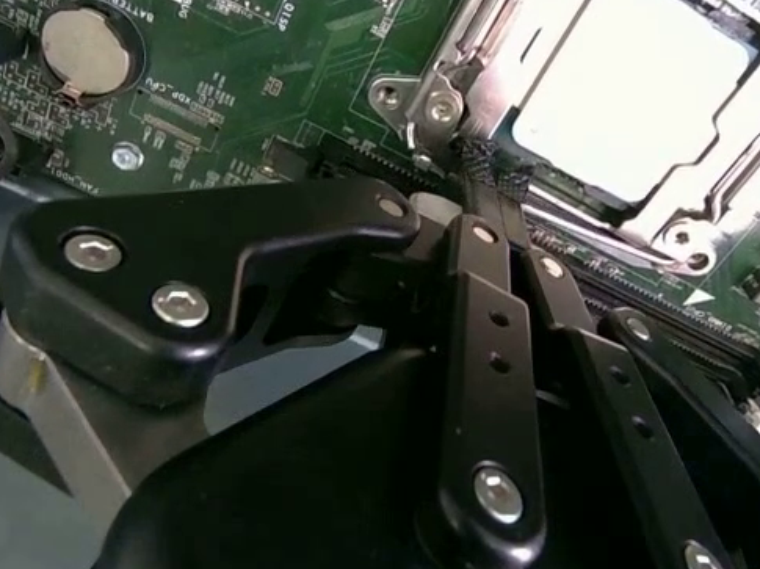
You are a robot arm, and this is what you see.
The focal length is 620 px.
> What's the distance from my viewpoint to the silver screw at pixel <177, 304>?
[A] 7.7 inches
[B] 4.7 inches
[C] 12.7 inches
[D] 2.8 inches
[D]
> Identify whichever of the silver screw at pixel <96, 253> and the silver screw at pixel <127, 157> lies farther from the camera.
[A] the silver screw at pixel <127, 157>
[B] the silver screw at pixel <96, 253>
[A]
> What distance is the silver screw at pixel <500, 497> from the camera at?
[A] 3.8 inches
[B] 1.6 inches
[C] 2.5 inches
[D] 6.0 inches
[C]
